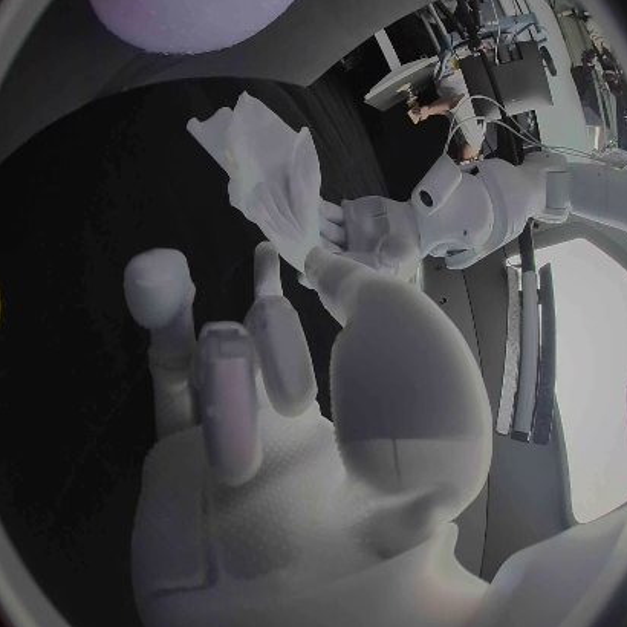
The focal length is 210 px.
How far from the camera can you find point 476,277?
5.854 feet

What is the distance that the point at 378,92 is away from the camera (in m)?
1.149

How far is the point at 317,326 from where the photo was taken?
954mm

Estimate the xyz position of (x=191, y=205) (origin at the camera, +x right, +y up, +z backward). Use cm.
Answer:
(-36.3, 25.6, -51.8)

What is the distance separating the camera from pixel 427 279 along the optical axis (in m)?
2.223

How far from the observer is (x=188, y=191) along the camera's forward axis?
1.667 ft

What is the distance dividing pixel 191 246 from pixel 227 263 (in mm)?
123

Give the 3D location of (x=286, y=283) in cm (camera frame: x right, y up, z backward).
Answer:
(-10.5, 9.4, -80.3)

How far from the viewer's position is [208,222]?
0.563m

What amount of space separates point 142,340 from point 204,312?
0.595 ft

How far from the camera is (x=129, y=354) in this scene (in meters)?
0.362

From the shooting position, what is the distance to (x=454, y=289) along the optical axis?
1866mm

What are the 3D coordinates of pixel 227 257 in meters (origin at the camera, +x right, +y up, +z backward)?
(-0.275, 0.141, -0.612)

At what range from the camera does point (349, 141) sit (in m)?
1.683

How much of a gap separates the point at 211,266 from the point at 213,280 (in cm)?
3.4
